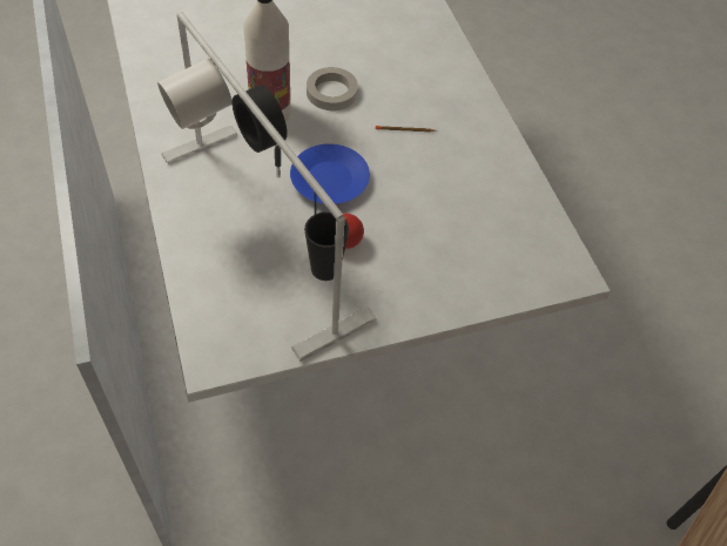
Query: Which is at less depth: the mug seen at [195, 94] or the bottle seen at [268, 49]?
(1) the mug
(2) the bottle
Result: 1
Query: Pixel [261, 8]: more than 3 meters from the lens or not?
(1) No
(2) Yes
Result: 1
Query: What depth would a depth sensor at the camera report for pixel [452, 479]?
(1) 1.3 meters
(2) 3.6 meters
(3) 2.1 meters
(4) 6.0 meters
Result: 3
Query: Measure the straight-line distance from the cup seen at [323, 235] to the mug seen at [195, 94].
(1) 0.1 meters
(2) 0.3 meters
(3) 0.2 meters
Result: 2
